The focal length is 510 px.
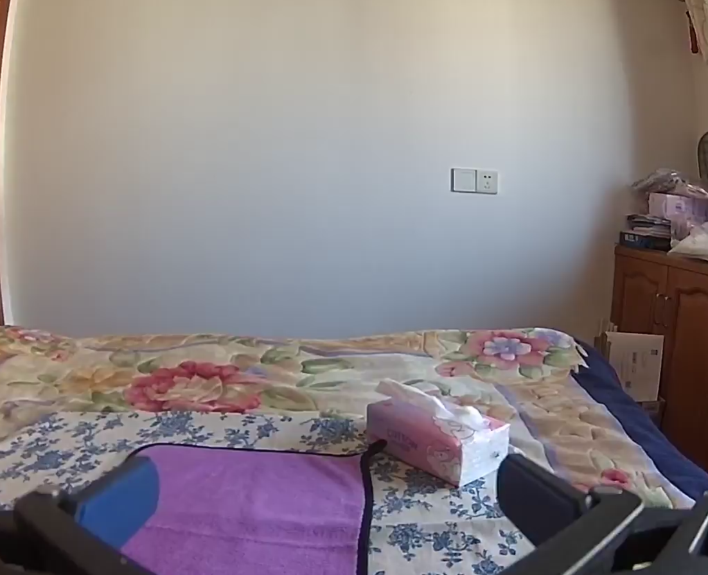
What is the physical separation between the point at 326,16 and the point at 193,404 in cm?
157.4

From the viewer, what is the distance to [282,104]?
71.46 inches

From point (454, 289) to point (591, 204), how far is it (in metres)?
0.650

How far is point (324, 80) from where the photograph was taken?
1.802m

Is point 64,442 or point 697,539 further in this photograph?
point 64,442

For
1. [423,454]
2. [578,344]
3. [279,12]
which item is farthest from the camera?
[279,12]

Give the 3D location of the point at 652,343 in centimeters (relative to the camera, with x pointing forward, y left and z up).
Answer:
(149.8, -99.6, -16.2)

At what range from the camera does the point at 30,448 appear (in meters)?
0.557

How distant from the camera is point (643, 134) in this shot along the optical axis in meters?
1.788

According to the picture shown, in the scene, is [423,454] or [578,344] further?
[578,344]

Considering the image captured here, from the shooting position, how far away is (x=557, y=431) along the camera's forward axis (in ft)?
2.314

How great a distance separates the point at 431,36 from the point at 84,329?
181.8 centimetres

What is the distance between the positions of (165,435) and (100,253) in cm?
150.6

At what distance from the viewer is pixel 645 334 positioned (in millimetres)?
1605

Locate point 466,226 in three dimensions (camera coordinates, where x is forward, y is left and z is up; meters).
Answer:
(1.864, -0.416, 0.230)

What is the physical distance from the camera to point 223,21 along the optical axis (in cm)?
176.8

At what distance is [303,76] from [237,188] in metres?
0.488

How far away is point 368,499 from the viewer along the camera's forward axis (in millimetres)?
490

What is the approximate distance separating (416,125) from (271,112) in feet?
1.748

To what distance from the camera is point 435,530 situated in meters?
0.430

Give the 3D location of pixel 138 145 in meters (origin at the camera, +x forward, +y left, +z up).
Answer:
(1.833, 0.829, 0.570)

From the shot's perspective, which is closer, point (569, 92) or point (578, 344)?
point (578, 344)

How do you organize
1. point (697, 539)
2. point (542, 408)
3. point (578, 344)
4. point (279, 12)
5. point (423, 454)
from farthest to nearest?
point (279, 12), point (578, 344), point (542, 408), point (423, 454), point (697, 539)
